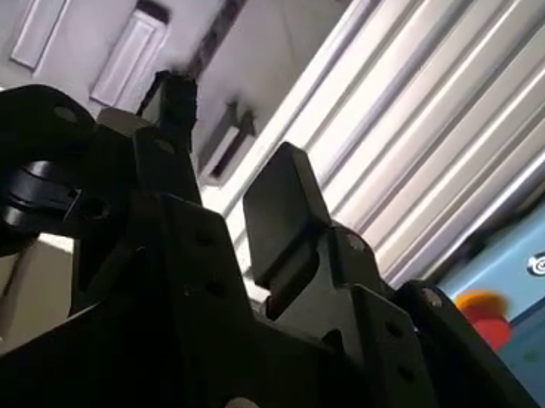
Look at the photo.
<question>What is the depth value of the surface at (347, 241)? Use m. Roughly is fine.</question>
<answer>Roughly 0.12 meters</answer>
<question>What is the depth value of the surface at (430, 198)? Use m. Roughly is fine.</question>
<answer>Roughly 0.36 meters</answer>
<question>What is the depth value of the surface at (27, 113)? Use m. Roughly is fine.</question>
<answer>Roughly 0.10 meters</answer>
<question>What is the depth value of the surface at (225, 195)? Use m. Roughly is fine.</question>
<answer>Roughly 0.34 meters</answer>
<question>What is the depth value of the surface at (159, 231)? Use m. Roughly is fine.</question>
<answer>Roughly 0.09 meters</answer>
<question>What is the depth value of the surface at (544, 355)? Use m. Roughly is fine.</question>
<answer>Roughly 0.40 meters</answer>
